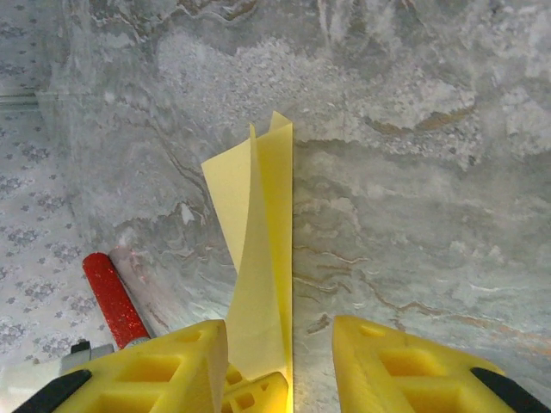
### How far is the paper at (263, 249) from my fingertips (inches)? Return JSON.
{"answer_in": 3.8}

